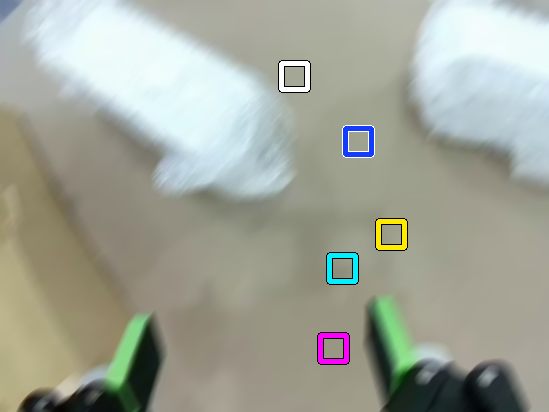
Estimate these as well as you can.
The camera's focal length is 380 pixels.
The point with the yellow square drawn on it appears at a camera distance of 24 centimeters.
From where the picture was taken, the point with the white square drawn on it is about 26 centimeters away.
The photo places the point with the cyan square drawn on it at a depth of 24 centimeters.
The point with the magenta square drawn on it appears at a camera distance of 24 centimeters.
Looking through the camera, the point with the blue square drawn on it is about 25 centimeters away.
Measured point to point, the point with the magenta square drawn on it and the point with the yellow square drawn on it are 8 centimeters apart.
